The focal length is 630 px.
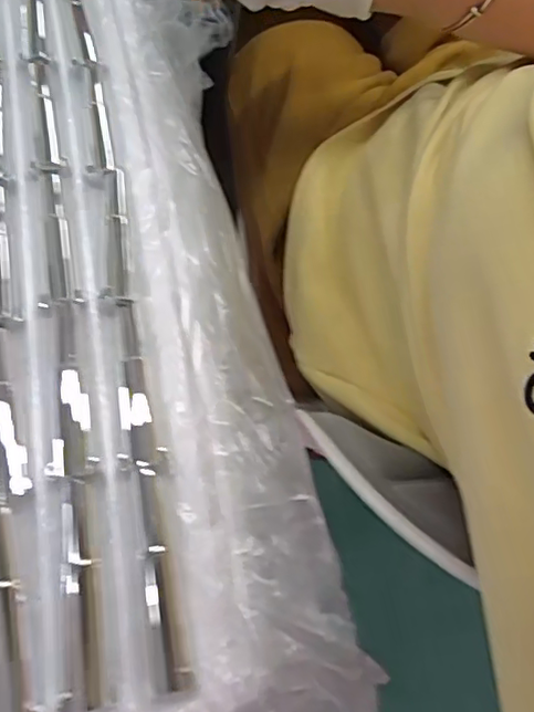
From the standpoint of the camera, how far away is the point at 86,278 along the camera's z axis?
1.057 ft

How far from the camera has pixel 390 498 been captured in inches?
12.85

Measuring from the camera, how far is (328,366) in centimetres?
43.7

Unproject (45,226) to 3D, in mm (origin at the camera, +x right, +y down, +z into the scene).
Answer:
(-117, -69, 319)

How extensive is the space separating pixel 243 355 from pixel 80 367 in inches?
3.35

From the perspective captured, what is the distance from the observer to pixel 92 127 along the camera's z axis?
1.133 feet

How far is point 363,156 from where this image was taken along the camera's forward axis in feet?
1.464

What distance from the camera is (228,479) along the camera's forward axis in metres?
0.325

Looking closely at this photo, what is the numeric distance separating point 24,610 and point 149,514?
0.058 m

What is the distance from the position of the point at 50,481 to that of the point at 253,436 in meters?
0.096

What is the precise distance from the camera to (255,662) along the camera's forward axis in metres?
0.290

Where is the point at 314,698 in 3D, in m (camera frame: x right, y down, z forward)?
(0.015, 0.124, 0.300)

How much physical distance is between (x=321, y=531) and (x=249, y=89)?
0.378 meters

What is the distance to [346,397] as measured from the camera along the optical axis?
0.425 m

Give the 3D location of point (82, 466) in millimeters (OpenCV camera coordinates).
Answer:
(-84, 43, 300)

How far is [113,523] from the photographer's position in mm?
296

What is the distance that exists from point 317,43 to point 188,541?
0.433m
